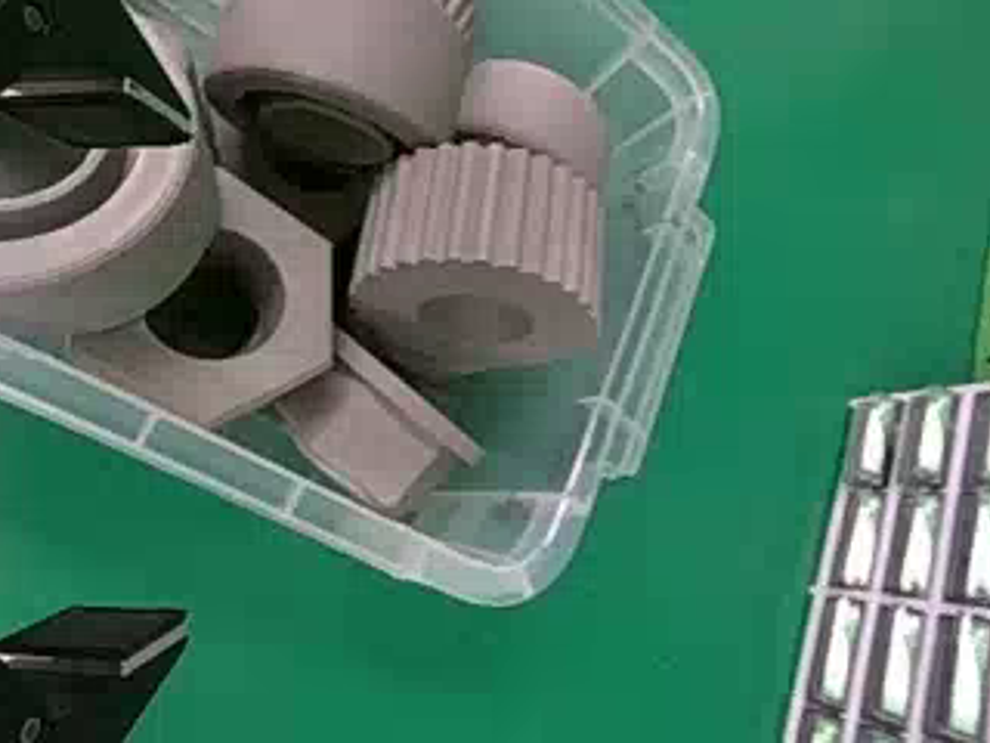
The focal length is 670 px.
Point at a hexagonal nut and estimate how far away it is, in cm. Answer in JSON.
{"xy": [378, 441], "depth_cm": 28.5}
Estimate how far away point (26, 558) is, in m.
0.29
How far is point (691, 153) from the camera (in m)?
0.32
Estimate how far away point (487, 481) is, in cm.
31.8
